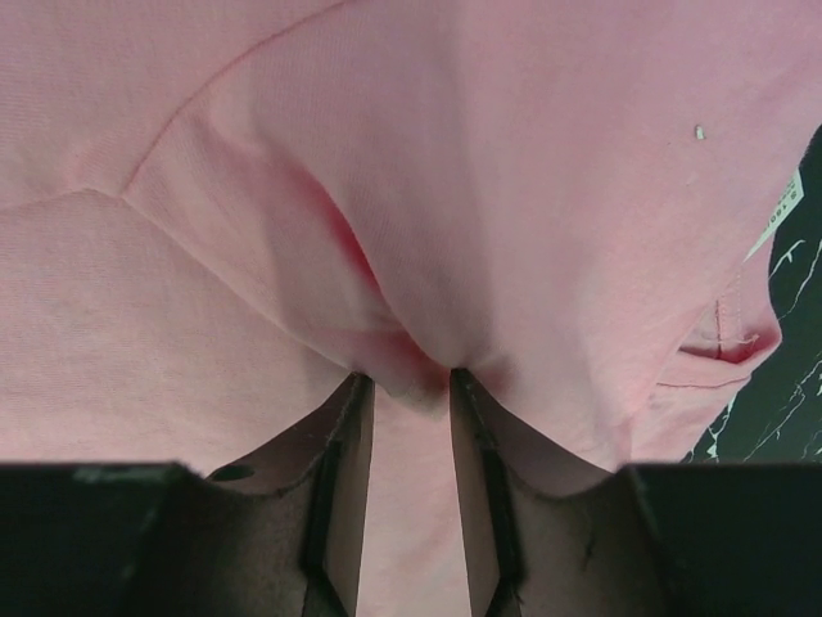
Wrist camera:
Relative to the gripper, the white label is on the right.
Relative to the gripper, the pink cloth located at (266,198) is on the left.
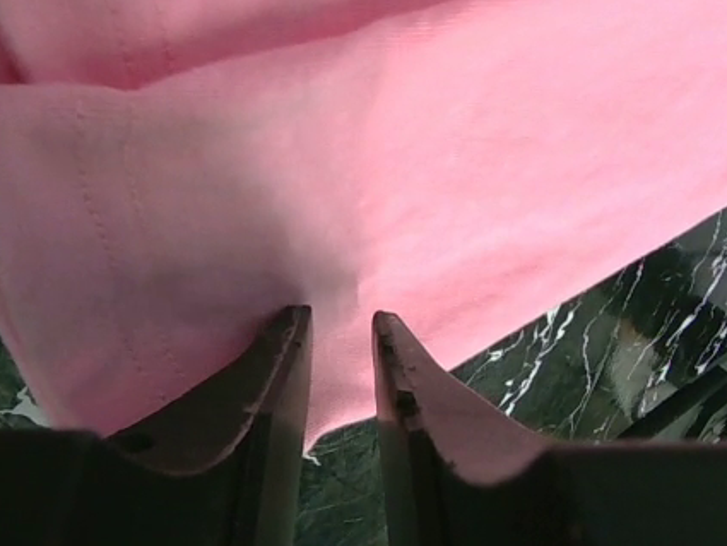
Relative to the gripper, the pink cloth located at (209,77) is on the left.
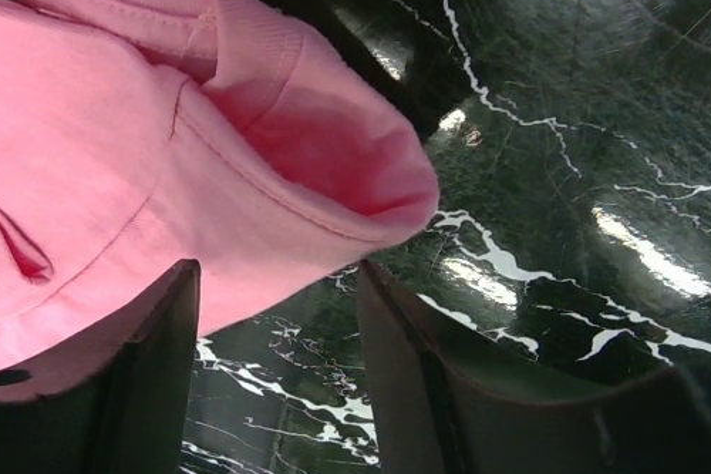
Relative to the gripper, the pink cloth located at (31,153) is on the left.
